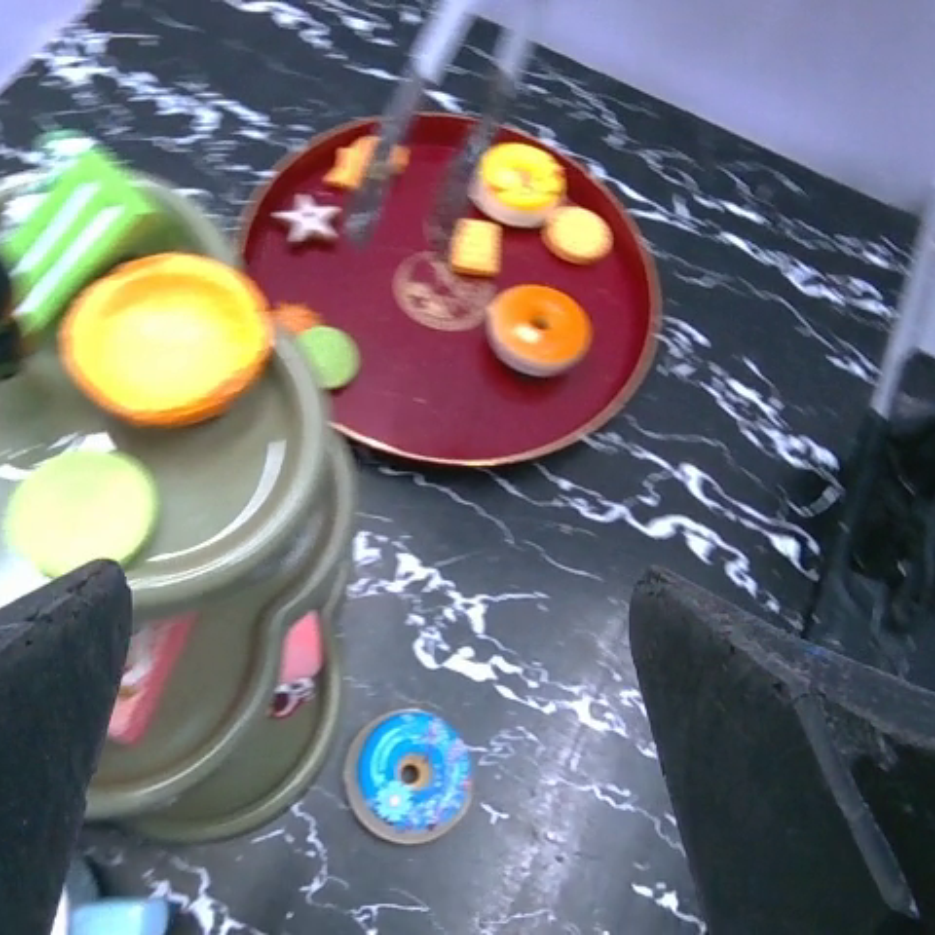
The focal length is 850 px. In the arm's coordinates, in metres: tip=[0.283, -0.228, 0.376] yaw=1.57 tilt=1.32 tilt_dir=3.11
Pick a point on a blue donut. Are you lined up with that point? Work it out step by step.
Blue donut: pixel (408, 760)
Where the gripper would land if lowered vertically: (304, 776)
Gap right in the picture ≈ 0.057 m
Gap up in the picture ≈ 0.009 m
Picture right, in the arm's axes = (cos(yaw), sin(yaw)) = (cos(1.57), sin(1.57)) = (0.001, 1.000)
Picture up, in the arm's axes = (-sin(yaw), cos(yaw)) = (-1.000, 0.001)
Move = gap right × picture right + gap up × picture up = 0.057 × (0.001, 1.000) + 0.009 × (-1.000, 0.001) = (-0.009, 0.057) m
Goal = tip + move = (0.283, -0.228) + (-0.009, 0.057) = (0.274, -0.171) m
Length of the move = √((-0.009)² + 0.057²) = 0.058 m
Lined up (within 0.02 m)? 0.058 ≥ 0.02, so no
